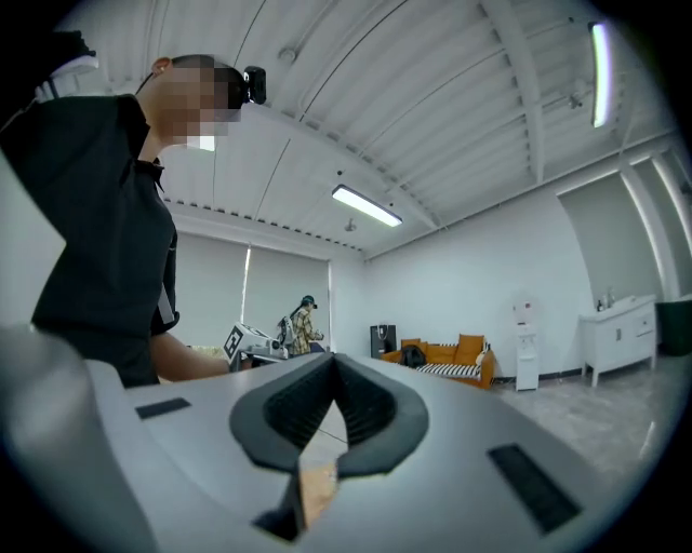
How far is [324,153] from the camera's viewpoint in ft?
4.824

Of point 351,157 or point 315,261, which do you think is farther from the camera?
point 315,261

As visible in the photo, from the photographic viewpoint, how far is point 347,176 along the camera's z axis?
194.7 cm

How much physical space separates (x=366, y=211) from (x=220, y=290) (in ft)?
8.500

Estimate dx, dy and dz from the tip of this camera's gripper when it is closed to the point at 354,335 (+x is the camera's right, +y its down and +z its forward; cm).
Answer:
(33.2, 135.3, 347.6)

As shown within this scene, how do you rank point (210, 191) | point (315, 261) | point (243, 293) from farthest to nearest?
point (315, 261) > point (243, 293) > point (210, 191)

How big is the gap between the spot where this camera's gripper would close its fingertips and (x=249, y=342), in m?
0.247

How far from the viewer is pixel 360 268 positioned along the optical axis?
416.9 cm

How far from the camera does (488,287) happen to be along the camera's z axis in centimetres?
208.9

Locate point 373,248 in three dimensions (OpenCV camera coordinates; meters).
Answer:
(0.856, -0.638, 4.065)

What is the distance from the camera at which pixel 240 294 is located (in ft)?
8.320

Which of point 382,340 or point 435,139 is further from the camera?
point 382,340

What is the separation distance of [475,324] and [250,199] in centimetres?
410.0

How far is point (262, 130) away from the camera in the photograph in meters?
1.233

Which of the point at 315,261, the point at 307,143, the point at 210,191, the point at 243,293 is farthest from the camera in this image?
the point at 315,261

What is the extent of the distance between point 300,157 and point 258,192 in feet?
2.872

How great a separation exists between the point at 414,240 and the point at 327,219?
1949 mm

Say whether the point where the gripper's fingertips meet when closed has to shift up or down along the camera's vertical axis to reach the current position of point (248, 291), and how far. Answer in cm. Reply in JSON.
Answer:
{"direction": "down", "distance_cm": 24.7}

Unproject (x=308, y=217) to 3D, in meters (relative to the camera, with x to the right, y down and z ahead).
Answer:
(-0.557, -1.010, 2.802)

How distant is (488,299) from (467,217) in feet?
4.959

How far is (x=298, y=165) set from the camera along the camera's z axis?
5.724ft

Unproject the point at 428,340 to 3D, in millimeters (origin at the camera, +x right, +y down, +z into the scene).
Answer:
(1691, 1274, 2754)

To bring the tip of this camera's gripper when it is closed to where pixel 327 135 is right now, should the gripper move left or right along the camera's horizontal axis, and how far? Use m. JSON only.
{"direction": "left", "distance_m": 0.125}

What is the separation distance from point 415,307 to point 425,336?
0.610m

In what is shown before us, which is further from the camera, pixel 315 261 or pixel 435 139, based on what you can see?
pixel 315 261

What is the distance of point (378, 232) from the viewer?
3.389m

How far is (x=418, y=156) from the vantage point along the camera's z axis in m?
1.602
